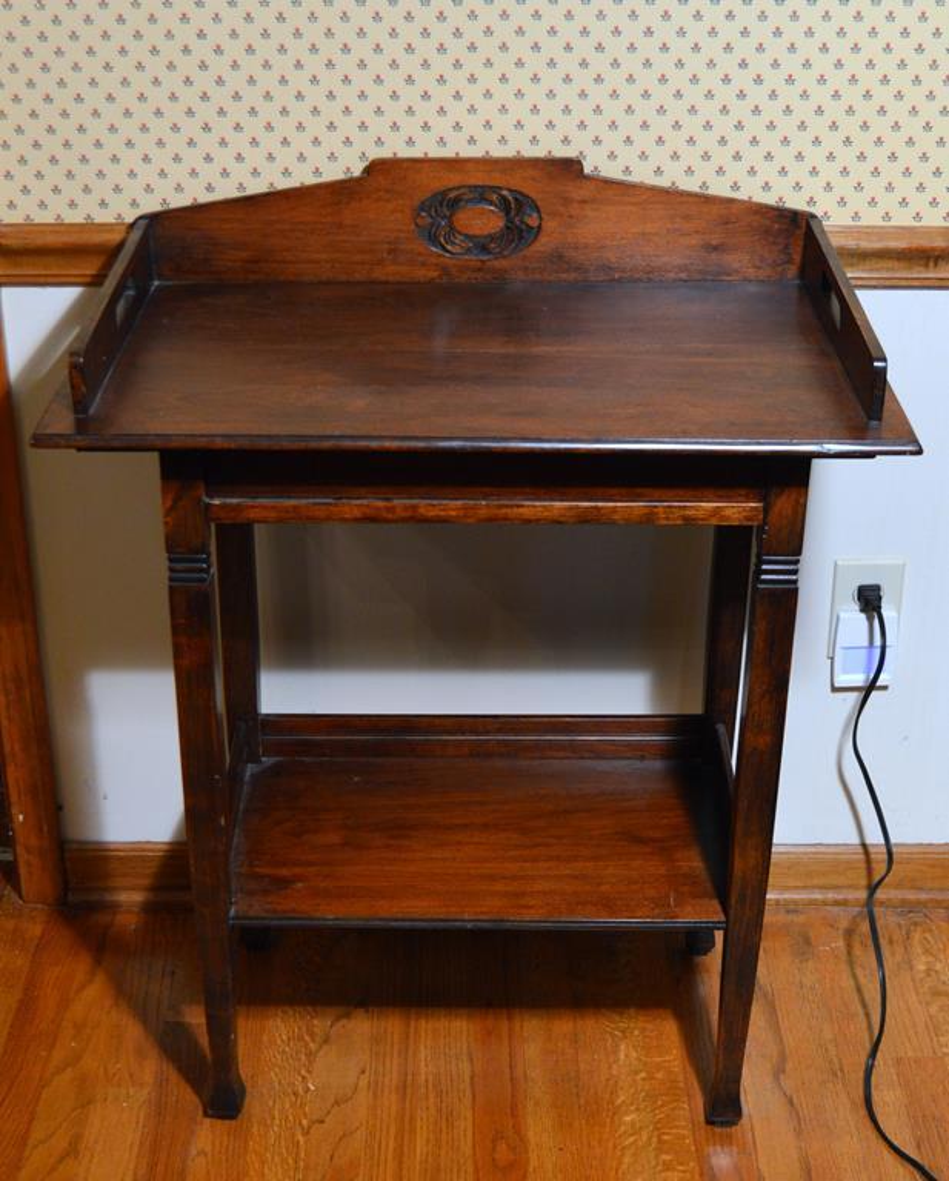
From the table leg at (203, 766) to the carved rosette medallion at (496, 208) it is 0.6 metres.
